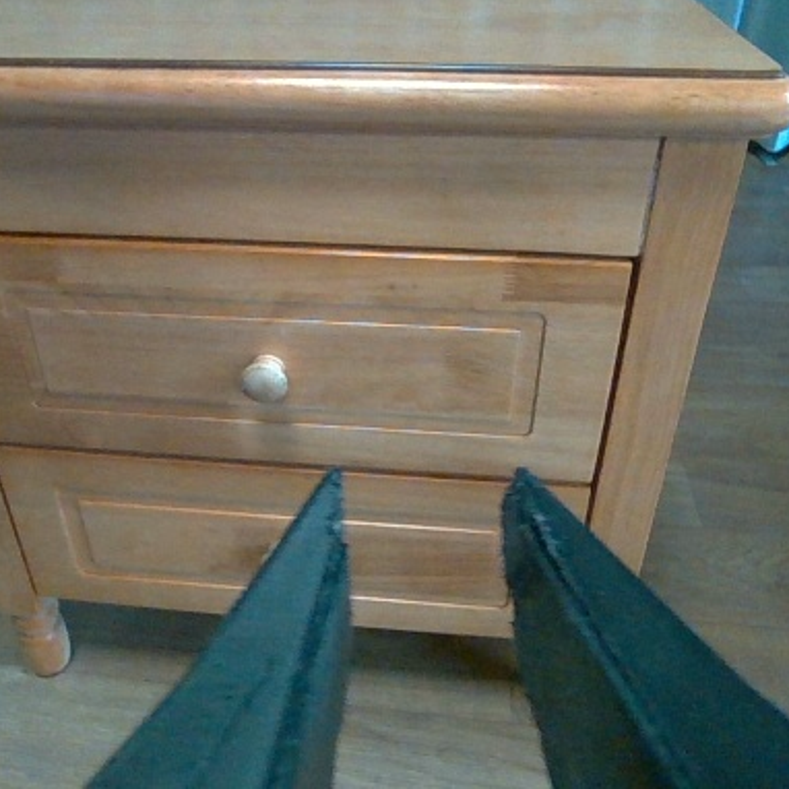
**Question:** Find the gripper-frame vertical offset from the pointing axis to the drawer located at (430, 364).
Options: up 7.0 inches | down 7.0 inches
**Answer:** down 7.0 inches

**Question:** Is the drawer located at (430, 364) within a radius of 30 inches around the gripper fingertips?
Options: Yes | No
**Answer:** Yes

